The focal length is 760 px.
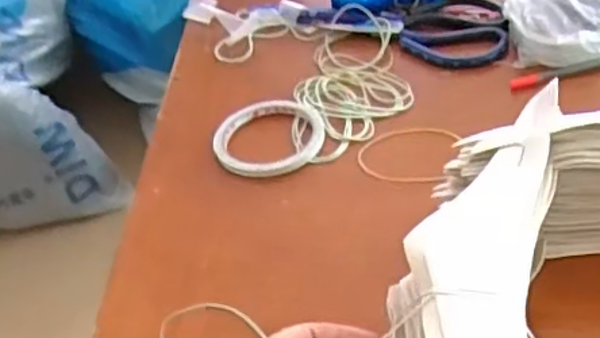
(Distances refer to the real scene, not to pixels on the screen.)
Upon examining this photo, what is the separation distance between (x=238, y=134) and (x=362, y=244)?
0.168 meters

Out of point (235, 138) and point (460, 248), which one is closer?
point (460, 248)

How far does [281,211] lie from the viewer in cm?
60.0

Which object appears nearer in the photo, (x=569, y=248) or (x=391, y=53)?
(x=569, y=248)

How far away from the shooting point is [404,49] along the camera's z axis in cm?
72.3

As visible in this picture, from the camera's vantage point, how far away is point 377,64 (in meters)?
0.722

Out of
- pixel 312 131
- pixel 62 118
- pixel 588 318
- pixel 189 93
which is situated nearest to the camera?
pixel 588 318

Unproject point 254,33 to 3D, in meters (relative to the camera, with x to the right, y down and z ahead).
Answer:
(-0.045, -0.137, 0.787)

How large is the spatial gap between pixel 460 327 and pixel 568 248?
16.8 cm

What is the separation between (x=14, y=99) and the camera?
1113mm

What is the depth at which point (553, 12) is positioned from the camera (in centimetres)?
67.1

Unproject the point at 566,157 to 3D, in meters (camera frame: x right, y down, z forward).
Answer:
(0.170, -0.008, 0.472)

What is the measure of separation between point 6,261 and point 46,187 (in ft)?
0.435

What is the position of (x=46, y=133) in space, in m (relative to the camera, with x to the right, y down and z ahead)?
(-0.365, -0.051, 1.151)

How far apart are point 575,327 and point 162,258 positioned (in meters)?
0.294

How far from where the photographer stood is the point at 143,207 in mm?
614

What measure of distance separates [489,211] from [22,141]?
2.824ft

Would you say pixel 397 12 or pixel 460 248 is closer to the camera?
pixel 460 248

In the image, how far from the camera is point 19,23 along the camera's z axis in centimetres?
121.5

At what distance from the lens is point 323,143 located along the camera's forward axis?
0.654 metres

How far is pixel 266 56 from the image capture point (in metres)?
0.764

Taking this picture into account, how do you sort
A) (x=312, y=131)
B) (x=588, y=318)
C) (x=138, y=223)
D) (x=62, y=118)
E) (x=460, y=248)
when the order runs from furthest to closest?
(x=62, y=118) > (x=312, y=131) > (x=138, y=223) > (x=588, y=318) > (x=460, y=248)

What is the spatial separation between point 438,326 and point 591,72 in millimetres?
378
